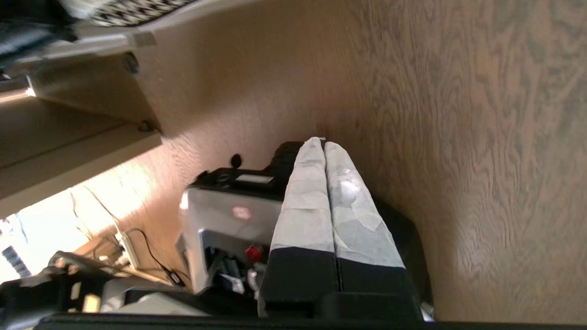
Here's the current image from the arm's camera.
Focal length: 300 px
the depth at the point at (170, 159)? ~37.0 in
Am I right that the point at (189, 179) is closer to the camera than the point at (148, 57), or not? No
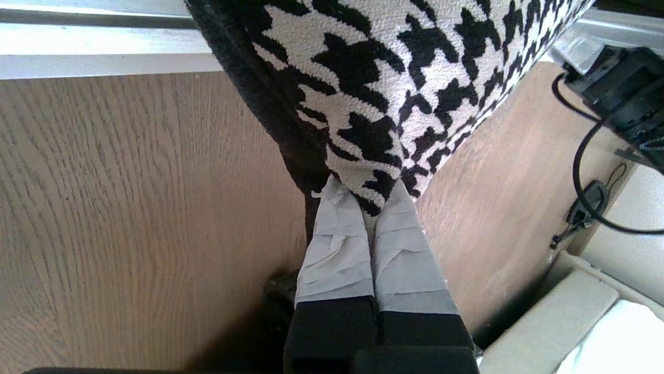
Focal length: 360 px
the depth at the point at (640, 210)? ~65.6 in
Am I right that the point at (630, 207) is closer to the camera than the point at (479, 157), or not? No
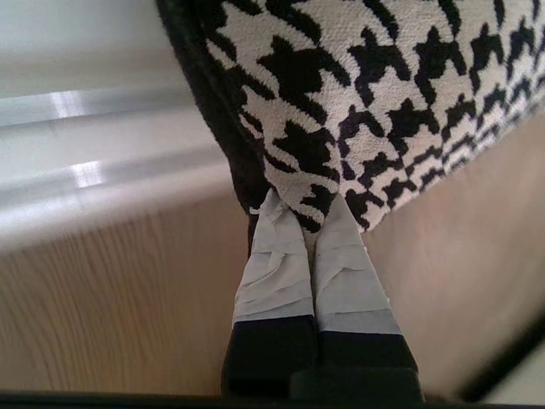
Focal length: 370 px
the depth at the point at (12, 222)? ~8.1 in
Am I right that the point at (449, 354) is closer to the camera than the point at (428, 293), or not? No
